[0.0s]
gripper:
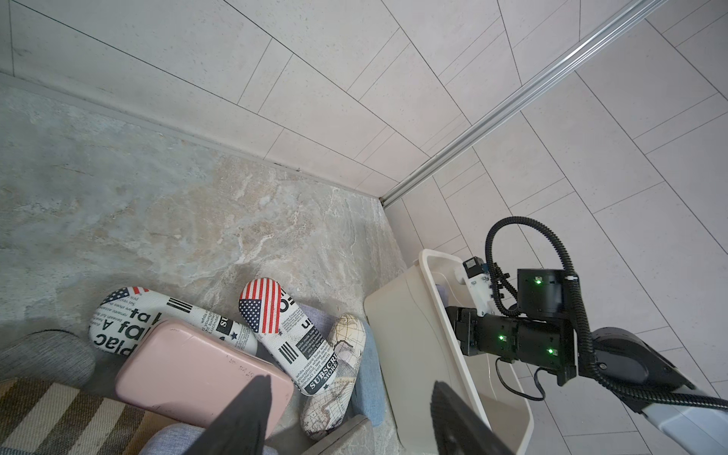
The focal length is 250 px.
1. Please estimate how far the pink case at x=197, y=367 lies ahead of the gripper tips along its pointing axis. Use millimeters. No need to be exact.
103mm
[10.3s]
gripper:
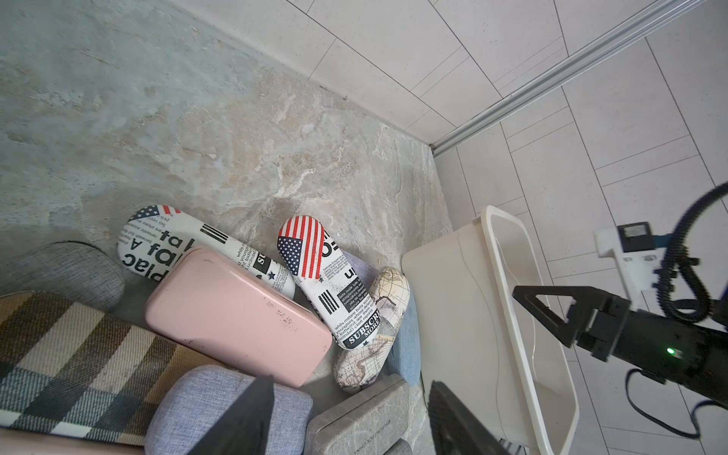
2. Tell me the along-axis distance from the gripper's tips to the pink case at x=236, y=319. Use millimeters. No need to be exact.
103mm
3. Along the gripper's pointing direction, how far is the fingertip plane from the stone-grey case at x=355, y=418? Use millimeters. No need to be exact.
93mm
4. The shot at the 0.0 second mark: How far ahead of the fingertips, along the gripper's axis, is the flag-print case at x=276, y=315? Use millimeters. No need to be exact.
186mm
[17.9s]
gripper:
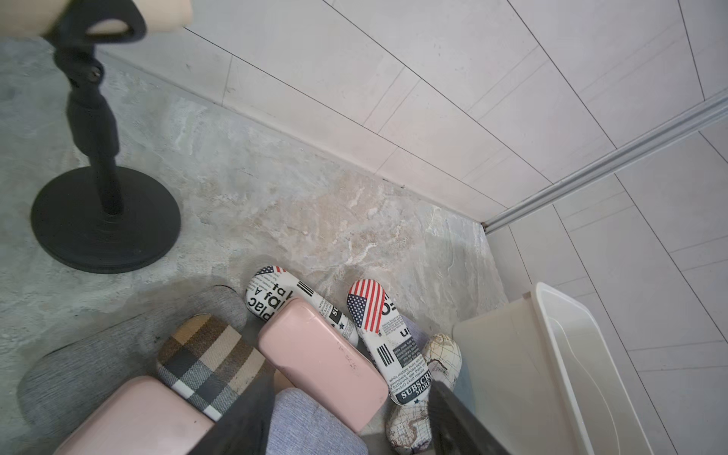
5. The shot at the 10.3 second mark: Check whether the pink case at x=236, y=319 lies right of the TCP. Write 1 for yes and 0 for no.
0
